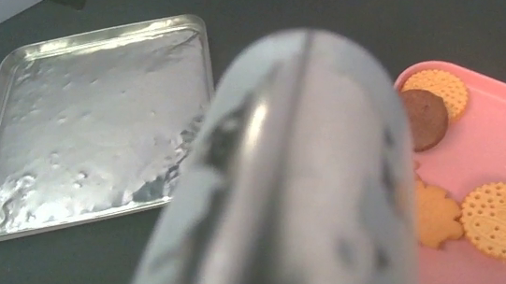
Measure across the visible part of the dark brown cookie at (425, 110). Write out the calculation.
Actual size ≈ 4.0 cm
Opposite edges: (420, 89), (434, 144)
Size in pixels = sqrt((434 - 420)^2 + (144 - 89)^2) = 57 px
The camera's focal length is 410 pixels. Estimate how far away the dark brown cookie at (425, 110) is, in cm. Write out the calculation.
Depth = focal length * actual size / size in pixels = 410 * 4.0 / 57 = 28.8 cm
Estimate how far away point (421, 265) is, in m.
0.242
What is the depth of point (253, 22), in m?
0.380
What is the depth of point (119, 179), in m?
0.288
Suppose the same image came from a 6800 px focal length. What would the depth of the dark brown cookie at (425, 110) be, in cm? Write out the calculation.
Depth = focal length * actual size / size in pixels = 6800 * 4.0 / 57 = 477.2 cm
